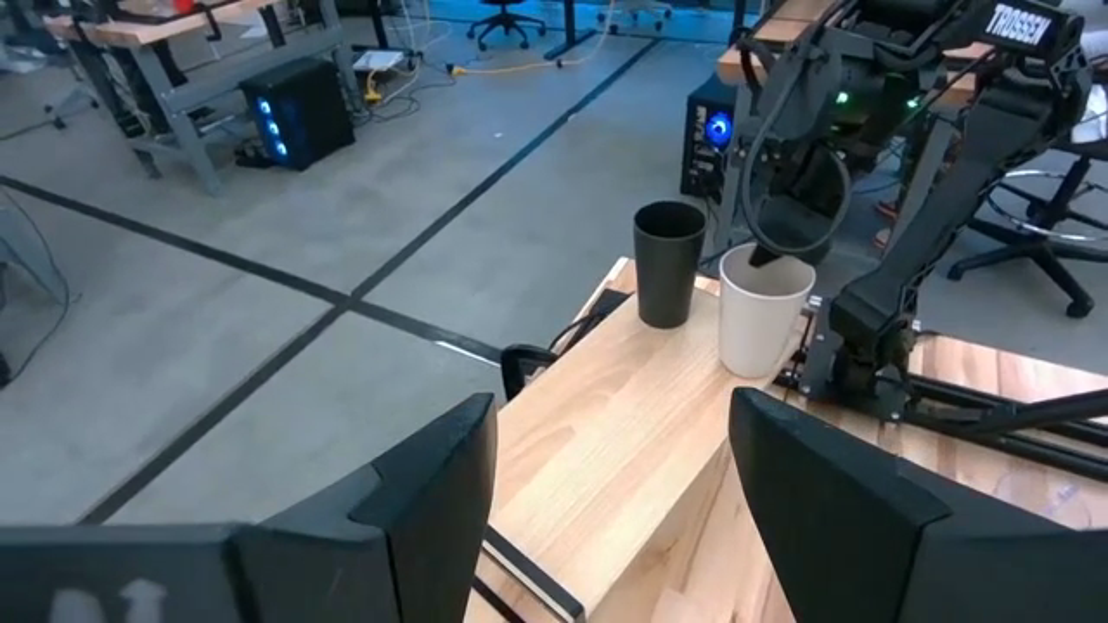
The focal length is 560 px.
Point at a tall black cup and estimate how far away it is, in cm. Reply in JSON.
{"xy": [667, 222], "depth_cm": 62.2}
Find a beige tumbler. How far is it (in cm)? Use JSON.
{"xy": [752, 340], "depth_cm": 55.8}
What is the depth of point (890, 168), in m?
2.73
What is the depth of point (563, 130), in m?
3.42
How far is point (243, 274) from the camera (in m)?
2.54
